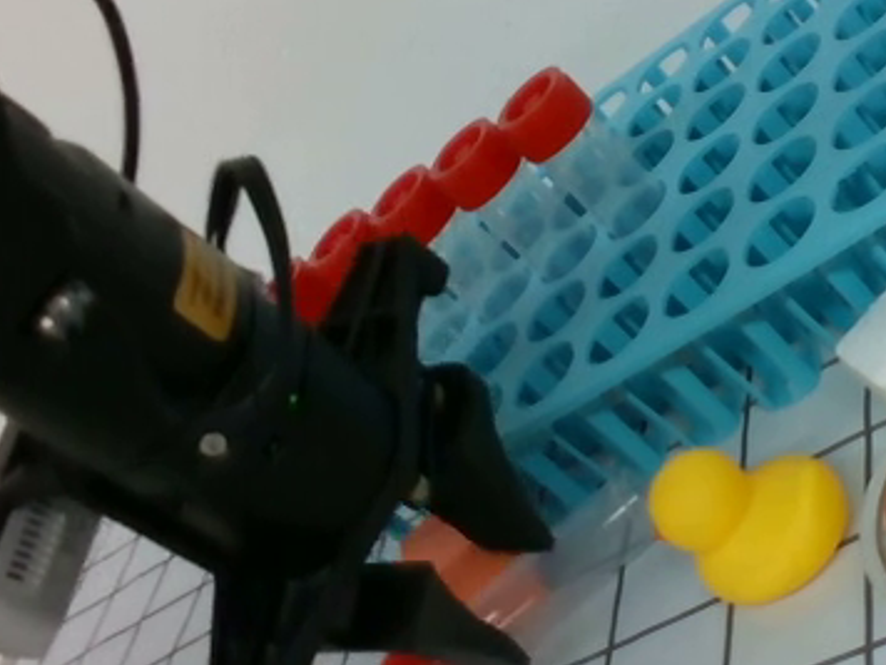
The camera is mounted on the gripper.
Does a rightward nudge carry the duck away from the centre or toward the centre of the image?
A) away from the centre B) toward the centre

A

After spinning the image half a turn, is the duck on the right-hand side?
A) no B) yes

A

